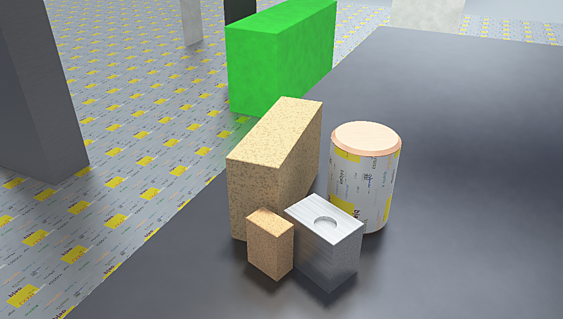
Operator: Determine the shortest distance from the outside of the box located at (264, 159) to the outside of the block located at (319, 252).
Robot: approx. 0.4 inches
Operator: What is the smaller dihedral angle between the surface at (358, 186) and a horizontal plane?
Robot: approx. 90 deg
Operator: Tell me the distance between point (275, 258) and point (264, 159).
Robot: approx. 3.8 inches
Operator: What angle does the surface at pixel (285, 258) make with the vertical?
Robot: approx. 0 deg
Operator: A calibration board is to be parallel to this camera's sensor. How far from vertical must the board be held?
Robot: approx. 32 deg
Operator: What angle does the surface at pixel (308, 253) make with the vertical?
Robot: approx. 0 deg
